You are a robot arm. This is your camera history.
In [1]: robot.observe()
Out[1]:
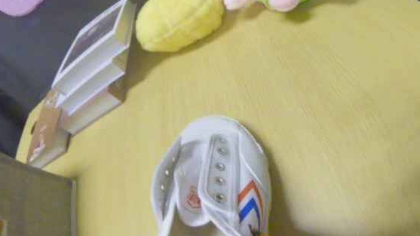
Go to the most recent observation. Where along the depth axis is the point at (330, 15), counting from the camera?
30.2 cm
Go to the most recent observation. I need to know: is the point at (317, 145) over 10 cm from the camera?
Yes
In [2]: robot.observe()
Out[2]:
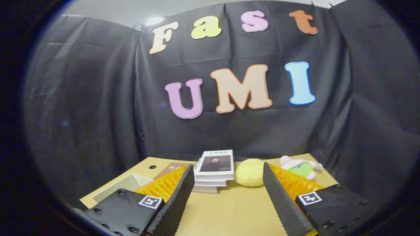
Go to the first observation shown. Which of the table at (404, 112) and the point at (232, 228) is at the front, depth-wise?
The point at (232, 228)
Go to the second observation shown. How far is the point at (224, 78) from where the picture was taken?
88.7 cm
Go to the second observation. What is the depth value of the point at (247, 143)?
91.0 cm
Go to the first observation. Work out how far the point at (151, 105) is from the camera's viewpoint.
38.6 cm
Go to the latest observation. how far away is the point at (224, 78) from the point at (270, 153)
66.1 cm
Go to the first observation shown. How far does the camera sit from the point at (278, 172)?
22.4 cm
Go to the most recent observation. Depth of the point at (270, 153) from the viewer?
84.3 cm
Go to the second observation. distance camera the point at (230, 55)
84.7 cm
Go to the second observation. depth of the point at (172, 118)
106.9 cm
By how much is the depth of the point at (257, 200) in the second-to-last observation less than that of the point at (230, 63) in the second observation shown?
69.5 cm
